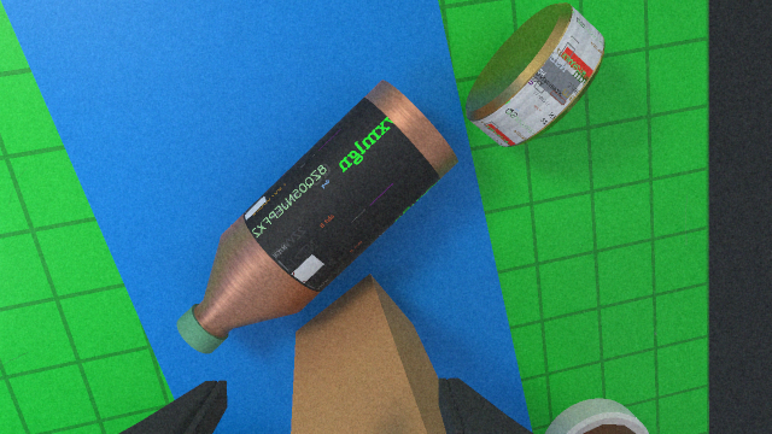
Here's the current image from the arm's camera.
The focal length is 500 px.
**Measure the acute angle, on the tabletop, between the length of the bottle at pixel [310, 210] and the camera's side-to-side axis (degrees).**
43 deg

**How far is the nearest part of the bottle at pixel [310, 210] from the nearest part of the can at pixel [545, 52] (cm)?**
2.3 centimeters

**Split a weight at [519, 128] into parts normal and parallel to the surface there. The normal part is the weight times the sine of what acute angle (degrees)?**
38 deg

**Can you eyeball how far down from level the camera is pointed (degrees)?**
74 deg

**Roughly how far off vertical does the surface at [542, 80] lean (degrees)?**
77 deg

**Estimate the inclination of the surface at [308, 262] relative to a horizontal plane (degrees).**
14 deg

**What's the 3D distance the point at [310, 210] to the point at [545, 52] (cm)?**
15.1 centimeters

